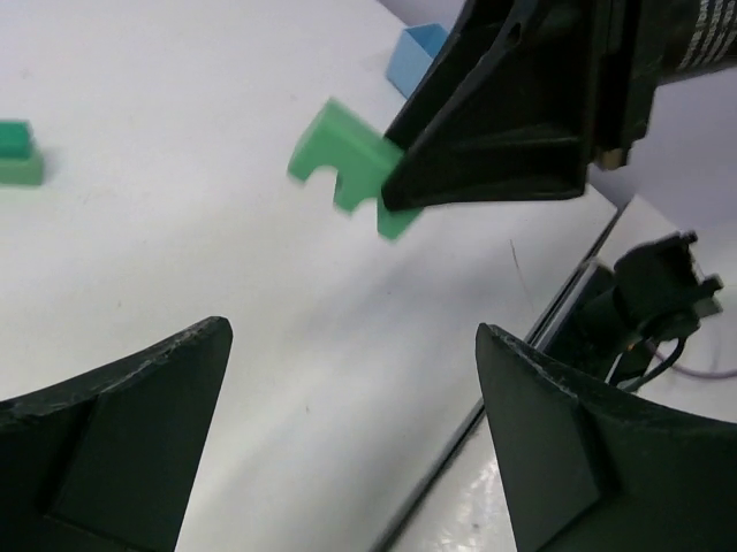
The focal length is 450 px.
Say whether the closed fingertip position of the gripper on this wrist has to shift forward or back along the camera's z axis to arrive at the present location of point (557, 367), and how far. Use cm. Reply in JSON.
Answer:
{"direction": "back", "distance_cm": 4.6}

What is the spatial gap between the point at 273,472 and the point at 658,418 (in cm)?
32.8

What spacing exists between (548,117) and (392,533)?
325 millimetres

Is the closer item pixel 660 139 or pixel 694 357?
pixel 694 357

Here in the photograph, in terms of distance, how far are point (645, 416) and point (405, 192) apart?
137mm

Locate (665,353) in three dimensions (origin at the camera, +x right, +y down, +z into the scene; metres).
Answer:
(0.361, 0.090, 0.546)

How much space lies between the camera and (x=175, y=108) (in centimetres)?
49.0

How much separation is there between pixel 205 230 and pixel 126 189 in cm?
8.3

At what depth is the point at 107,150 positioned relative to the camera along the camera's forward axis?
43.7 centimetres

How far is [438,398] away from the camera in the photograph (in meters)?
0.426

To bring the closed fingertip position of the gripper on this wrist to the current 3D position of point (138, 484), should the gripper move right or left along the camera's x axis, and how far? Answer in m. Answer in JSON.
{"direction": "left", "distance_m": 0.042}

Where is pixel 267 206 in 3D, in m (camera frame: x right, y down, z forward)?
(-0.104, -0.076, 0.468)

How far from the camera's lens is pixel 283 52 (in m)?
0.595

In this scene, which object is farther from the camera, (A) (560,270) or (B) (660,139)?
(B) (660,139)

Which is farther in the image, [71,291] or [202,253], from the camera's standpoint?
[202,253]

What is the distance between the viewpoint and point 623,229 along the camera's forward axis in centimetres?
64.0

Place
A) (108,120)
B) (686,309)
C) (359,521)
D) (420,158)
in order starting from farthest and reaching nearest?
(108,120) > (686,309) > (359,521) > (420,158)

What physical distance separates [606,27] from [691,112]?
1.890 ft

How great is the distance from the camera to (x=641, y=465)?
58mm

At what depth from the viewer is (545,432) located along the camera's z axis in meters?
0.091

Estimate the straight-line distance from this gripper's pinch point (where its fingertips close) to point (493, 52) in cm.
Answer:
11.1

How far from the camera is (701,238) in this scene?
66.0 cm

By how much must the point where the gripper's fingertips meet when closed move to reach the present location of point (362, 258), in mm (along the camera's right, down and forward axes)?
(-1, -40, 327)

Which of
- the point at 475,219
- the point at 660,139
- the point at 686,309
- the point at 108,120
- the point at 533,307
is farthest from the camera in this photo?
the point at 660,139

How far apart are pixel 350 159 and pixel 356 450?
269 millimetres

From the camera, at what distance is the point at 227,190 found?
1.513 ft

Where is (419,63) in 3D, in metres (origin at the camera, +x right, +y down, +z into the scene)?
(0.068, -0.287, 0.596)
